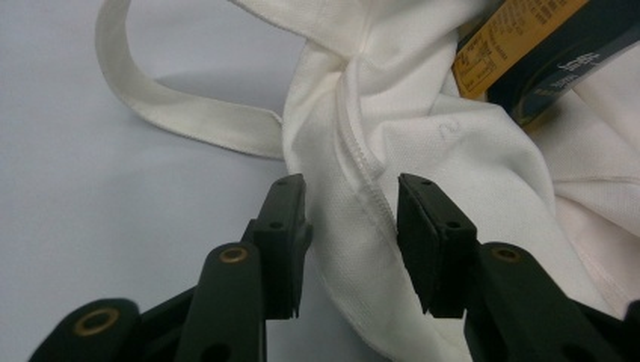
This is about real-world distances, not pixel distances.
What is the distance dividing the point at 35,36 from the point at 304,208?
0.189 m

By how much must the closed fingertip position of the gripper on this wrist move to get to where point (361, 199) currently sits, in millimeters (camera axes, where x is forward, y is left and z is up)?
(-31, 0, 2)

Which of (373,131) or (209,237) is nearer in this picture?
(373,131)

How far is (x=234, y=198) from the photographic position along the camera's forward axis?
162mm

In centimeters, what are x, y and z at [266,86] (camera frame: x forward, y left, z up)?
(18.6, 3.0, 5.3)

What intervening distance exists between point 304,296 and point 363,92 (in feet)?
0.313

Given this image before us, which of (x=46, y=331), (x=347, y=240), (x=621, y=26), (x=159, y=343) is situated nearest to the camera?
(x=159, y=343)

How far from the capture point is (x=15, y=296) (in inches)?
5.24

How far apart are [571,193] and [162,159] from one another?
19.4 centimetres

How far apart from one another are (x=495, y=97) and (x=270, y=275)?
135 mm

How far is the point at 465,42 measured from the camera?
15.6 centimetres

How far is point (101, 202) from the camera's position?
0.151 m

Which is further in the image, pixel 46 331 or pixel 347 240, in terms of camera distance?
pixel 46 331

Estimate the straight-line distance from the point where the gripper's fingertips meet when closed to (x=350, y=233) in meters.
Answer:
0.032

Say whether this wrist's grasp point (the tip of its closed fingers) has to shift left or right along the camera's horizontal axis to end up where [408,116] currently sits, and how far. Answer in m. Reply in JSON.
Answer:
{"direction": "right", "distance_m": 0.024}

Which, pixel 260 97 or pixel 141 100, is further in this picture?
pixel 260 97

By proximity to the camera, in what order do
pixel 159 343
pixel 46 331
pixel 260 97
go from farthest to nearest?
pixel 260 97, pixel 46 331, pixel 159 343

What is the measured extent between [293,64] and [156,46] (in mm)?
78

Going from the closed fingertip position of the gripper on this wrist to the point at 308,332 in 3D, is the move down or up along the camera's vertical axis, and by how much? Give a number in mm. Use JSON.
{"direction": "down", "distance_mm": 62}

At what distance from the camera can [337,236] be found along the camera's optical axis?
8.3cm

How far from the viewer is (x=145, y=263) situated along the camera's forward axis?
14.6cm

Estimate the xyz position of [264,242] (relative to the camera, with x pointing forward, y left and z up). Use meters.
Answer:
(0.071, 0.012, -0.014)

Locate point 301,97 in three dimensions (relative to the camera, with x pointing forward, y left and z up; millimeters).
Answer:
(109, 6, 28)

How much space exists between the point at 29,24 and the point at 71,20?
0.78 inches

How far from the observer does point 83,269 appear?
14.1 cm

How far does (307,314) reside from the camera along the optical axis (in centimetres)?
15.0

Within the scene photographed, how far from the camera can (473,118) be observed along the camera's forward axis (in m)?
0.115
